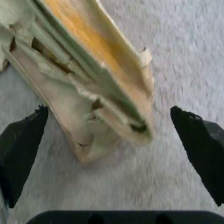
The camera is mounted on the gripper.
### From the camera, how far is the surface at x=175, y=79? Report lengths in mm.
approximately 157 millimetres

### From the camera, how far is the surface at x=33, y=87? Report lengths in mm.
approximately 111 millimetres

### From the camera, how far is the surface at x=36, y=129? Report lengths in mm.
approximately 95 millimetres

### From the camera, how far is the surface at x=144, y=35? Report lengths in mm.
approximately 149 millimetres

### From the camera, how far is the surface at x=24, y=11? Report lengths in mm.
approximately 96 millimetres

